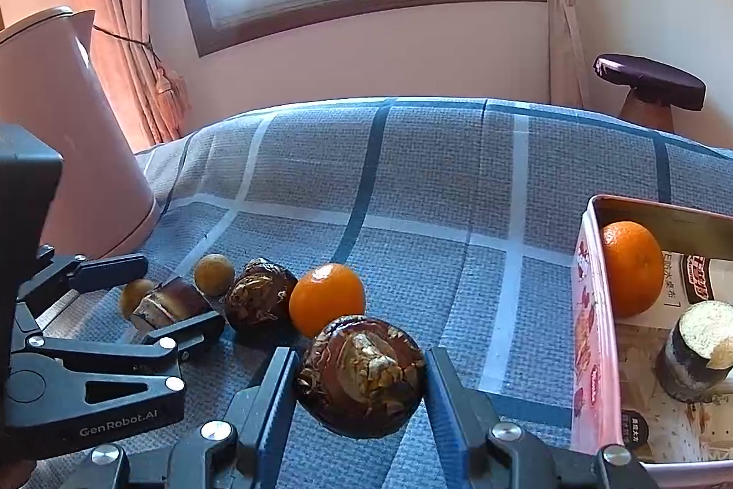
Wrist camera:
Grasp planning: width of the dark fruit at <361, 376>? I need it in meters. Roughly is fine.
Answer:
My estimate is 0.04m.
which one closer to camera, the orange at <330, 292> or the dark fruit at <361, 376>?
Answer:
Closer: the dark fruit
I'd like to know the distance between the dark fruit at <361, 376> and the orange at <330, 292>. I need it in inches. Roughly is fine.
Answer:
It's about 3in.
